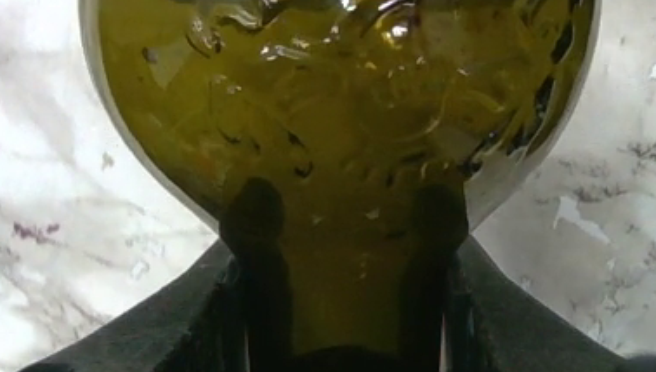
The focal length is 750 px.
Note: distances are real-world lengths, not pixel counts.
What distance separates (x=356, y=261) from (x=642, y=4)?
0.120 m

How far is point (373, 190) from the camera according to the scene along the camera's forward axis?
10.7cm

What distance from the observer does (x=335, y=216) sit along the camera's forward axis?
0.358 ft

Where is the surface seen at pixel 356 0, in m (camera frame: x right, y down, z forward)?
(0.004, -0.024, 0.098)

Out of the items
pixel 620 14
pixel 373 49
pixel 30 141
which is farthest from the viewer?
pixel 30 141

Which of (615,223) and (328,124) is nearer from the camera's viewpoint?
(328,124)

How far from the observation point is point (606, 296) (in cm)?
20.6

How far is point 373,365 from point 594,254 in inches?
4.22

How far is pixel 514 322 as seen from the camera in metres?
0.090

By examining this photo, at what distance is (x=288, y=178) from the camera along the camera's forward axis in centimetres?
10.7

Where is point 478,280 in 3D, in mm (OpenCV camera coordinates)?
(21, 13, 105)

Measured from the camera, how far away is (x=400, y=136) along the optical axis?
104 millimetres

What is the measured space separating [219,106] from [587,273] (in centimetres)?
13.7

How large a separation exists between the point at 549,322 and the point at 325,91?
0.136 feet

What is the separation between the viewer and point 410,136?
10.4 centimetres

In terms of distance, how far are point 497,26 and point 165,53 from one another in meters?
0.046

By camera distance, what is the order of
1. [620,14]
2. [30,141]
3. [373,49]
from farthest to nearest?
[30,141]
[620,14]
[373,49]

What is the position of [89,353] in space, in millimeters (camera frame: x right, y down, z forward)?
(-26, 18, 86)

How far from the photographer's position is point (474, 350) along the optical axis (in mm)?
86

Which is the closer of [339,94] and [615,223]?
[339,94]

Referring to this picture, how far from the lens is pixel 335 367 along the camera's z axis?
0.391 ft

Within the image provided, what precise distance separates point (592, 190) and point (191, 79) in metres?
0.132

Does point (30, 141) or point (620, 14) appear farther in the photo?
point (30, 141)
